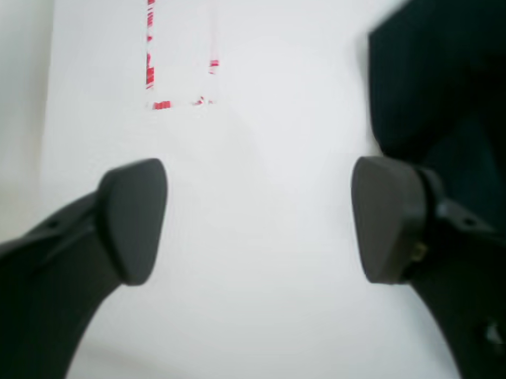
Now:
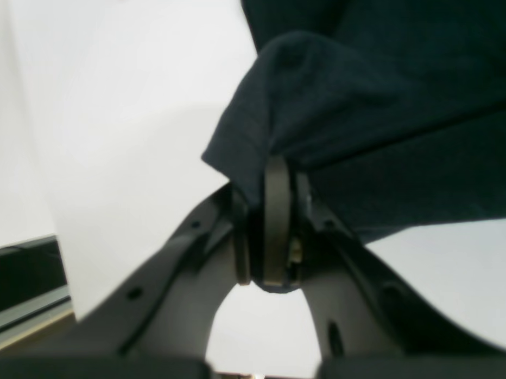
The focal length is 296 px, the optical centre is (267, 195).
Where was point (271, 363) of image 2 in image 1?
out of view
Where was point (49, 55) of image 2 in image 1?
[82, 157]
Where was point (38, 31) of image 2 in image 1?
[78, 135]
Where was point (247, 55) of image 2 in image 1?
[261, 208]
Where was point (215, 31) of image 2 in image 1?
[237, 181]
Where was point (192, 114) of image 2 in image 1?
[203, 244]
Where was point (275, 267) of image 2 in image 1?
on the gripper
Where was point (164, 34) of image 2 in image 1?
[192, 171]
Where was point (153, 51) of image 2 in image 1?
[179, 181]
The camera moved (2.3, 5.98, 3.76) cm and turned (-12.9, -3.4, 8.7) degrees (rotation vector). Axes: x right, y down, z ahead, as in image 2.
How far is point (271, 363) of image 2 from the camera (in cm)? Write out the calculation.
Same point in image 1: out of view, so can't triangulate
Depth ≈ 25.0 cm
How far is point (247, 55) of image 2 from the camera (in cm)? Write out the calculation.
Same point in image 1: (261, 208)
Lens distortion: small
Corrected for the turn = (261, 208) rotated by (12.9, 3.4, -8.7) degrees = (276, 140)
Shift in y = 140 - 55 = 85 px
Pixels from centre = 140 - 195 = -55 px
Depth = (focal length * move down - pixels from centre * move ahead) / shift = (296 * 5.98 - (-55) * 3.76) / 85 = (1770.08 - (-206.8)) / 85 = 1976.88 / 85 = 23.3 cm
